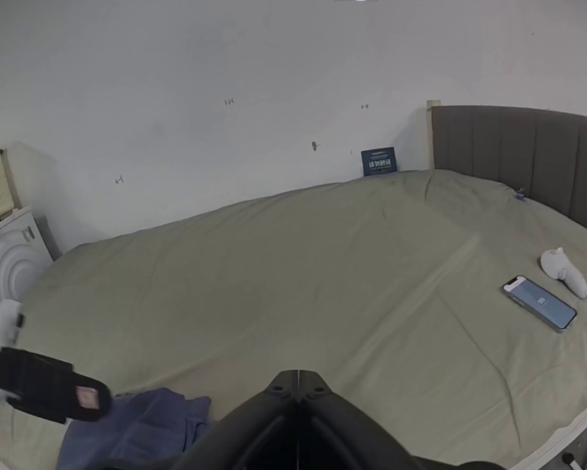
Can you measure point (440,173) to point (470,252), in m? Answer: About 0.659 m
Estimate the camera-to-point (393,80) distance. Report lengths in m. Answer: About 1.101 m
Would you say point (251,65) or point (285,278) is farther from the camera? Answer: Point (251,65)
